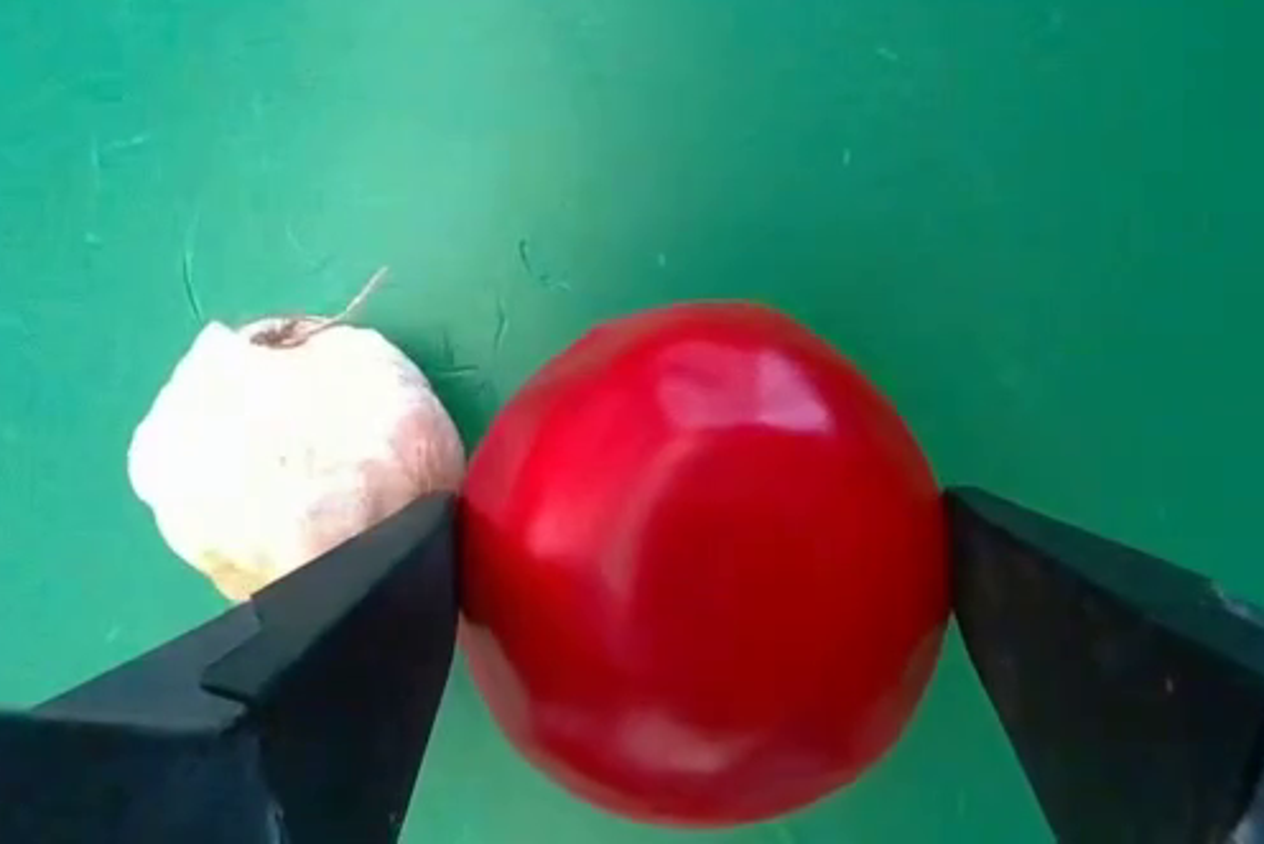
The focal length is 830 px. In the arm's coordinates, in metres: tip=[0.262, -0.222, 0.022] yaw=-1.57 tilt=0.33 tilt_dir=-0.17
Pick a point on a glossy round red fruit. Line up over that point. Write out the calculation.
Glossy round red fruit: pixel (694, 554)
Spot straight below the gripper: (694, 538)
Error right in the image ~ -0.003 m
Error up in the image ~ 0.003 m
Image right, in the arm's axes = (cos(yaw), sin(yaw)) = (cos(-1.57), sin(-1.57)) = (0.001, -1.000)
Image up, in the arm's axes = (-sin(yaw), cos(yaw)) = (1.000, 0.001)
Move = error right * image right + error up * image up = -0.003 * (0.001, -1.000) + 0.003 * (1.000, 0.001) = (0.003, 0.003) m
Target = tip + move = (0.262, -0.222) + (0.003, 0.003) = (0.265, -0.219) m
Distance to move = sqrt(0.003**2 + 0.003**2) = 0.004 m
Lined up before moving (within 0.02 m)? 0.004 < 0.02, so yes
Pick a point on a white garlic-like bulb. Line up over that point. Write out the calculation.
White garlic-like bulb: pixel (286, 447)
Spot straight below the gripper: (694, 538)
Error right in the image ~ -0.052 m
Error up in the image ~ 0.012 m
Image right, in the arm's axes = (cos(yaw), sin(yaw)) = (cos(-1.57), sin(-1.57)) = (0.001, -1.000)
Image up, in the arm's axes = (-sin(yaw), cos(yaw)) = (1.000, 0.001)
Move = error right * image right + error up * image up = -0.052 * (0.001, -1.000) + 0.012 * (1.000, 0.001) = (0.012, 0.052) m
Target = tip + move = (0.262, -0.222) + (0.012, 0.052) = (0.274, -0.170) m
Distance to move = sqrt(0.012**2 + 0.052**2) = 0.053 m
Lined up before moving (within 0.02 m)? 0.053 >= 0.02, so no
